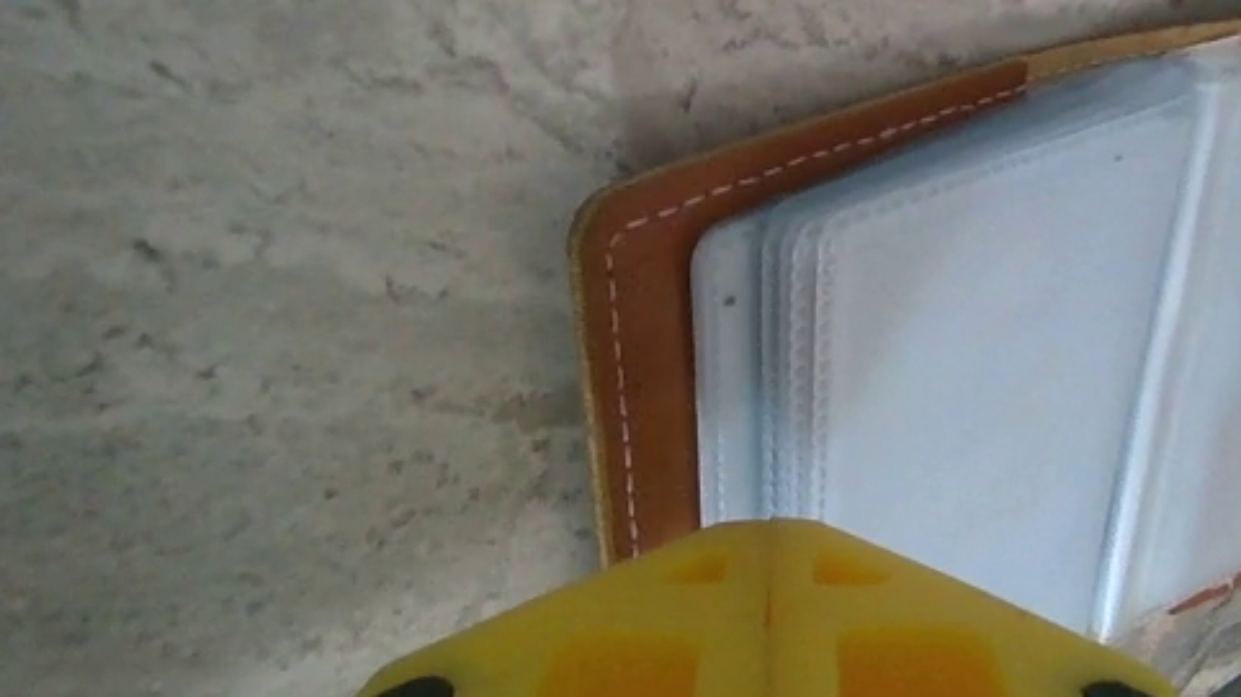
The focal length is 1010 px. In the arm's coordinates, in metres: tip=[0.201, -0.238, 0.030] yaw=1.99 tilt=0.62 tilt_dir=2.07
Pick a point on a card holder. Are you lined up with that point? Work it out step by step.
Card holder: at (997, 356)
Going straight down, the gripper lands at: (713, 525)
Gap right in the image ≈ 0.035 m
Gap up in the image ≈ 0.009 m
Image right, in the arm's axes = (cos(yaw), sin(yaw)) = (cos(1.99), sin(1.99)) = (-0.407, 0.913)
Image up, in the arm's axes = (-sin(yaw), cos(yaw)) = (-0.913, -0.407)
Move = gap right · image right + gap up · image up = 0.035 · (-0.407, 0.913) + 0.009 · (-0.913, -0.407) = (-0.022, 0.028) m
Target = tip + move = (0.201, -0.238) + (-0.022, 0.028) = (0.179, -0.210) m
Length of the move = √((-0.022)² + 0.028²) = 0.036 m
Lined up (within 0.02 m)? 0.036 ≥ 0.02, so no
